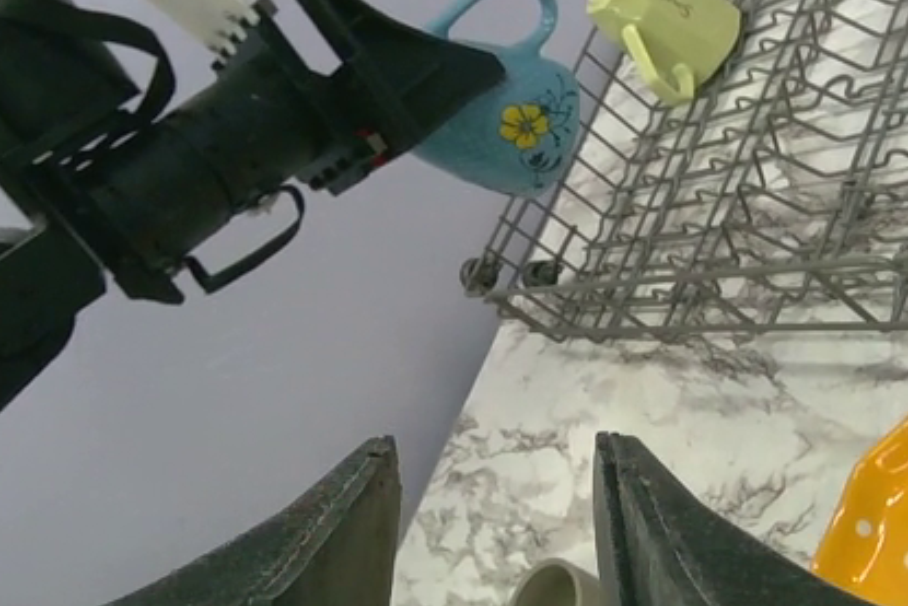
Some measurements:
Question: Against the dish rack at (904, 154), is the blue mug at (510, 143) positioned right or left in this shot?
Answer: Left.

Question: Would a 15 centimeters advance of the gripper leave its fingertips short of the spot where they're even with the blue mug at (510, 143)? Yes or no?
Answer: Yes.

